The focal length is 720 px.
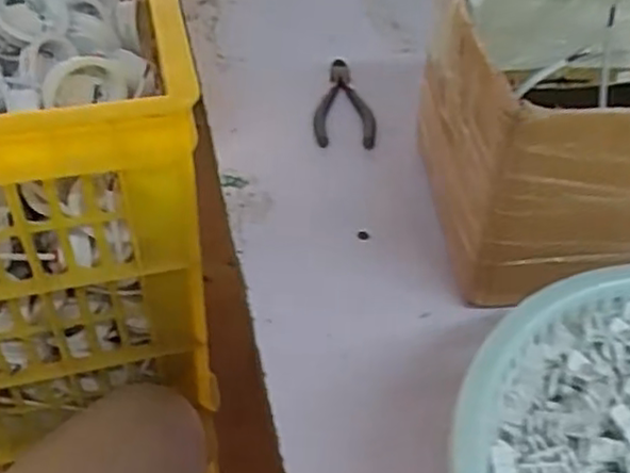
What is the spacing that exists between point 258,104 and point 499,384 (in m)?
0.404

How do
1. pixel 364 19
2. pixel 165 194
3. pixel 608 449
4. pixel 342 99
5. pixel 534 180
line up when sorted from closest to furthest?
pixel 608 449 → pixel 534 180 → pixel 165 194 → pixel 342 99 → pixel 364 19

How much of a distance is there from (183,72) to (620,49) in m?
0.324

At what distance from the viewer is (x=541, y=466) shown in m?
0.321

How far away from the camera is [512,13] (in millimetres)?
489

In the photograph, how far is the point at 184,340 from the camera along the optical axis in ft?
2.390

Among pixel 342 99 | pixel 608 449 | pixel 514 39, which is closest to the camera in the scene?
pixel 608 449

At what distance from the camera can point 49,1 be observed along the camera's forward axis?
27.49 inches

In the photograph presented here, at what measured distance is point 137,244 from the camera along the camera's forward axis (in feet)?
2.038

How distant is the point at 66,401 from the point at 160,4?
1.378ft

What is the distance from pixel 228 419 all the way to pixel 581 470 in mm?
878

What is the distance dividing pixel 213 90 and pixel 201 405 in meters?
0.346

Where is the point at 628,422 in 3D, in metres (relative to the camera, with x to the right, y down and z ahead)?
(0.143, 0.085, 0.330)

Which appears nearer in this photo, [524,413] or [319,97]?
[524,413]

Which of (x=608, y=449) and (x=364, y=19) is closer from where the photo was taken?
(x=608, y=449)

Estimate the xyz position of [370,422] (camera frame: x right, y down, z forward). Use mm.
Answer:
(32, 106, 417)

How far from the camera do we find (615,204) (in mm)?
402

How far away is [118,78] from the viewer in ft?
2.093

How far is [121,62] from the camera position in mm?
648

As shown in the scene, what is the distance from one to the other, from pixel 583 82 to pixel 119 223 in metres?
0.388

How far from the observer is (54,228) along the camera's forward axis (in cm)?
60.6

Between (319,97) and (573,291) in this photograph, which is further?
(319,97)

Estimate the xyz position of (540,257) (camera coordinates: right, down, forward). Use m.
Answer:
(0.136, 0.012, 0.431)
